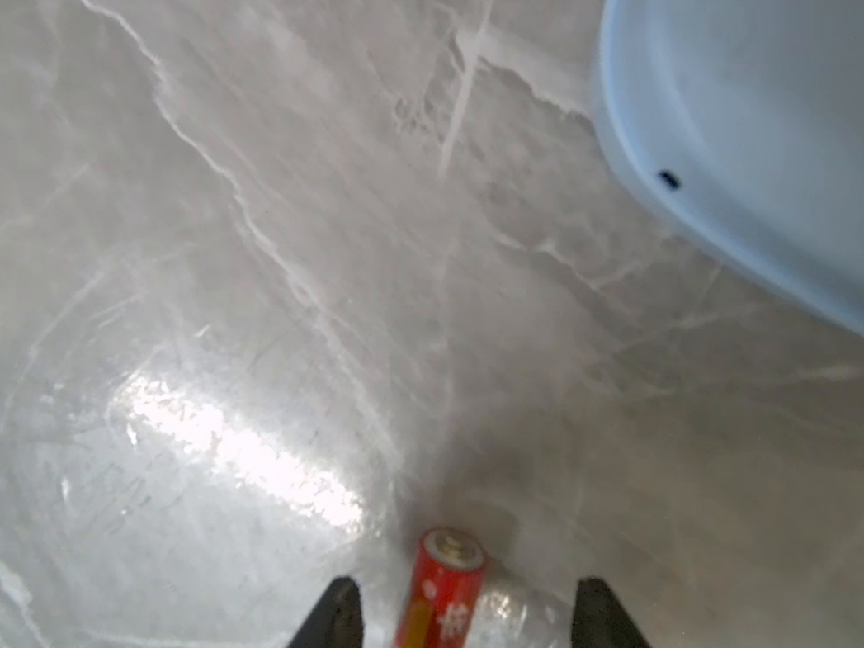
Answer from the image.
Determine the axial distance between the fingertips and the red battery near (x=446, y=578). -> Approx. 0.2 in.
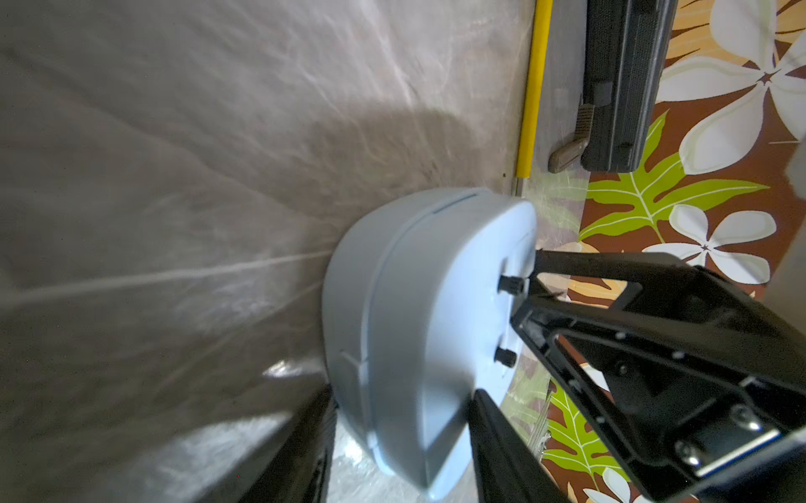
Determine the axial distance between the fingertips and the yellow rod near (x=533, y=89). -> Approx. 5.7 in.
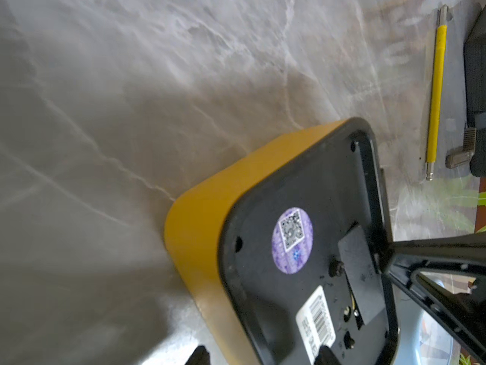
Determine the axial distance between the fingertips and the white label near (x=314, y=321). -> Approx. 0.7 in.
